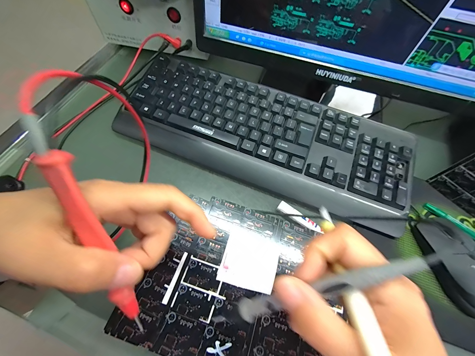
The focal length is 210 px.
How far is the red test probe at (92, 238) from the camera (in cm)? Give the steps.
Edges: (45, 153), (143, 331)
Actual size ≈ 11.8 cm
Apparent size = √((143 − 45)² + (331 − 153)²) = 203 px
Depth = focal length × actual size / apparent size = 210 × 11.8 / 203 = 12.2 cm
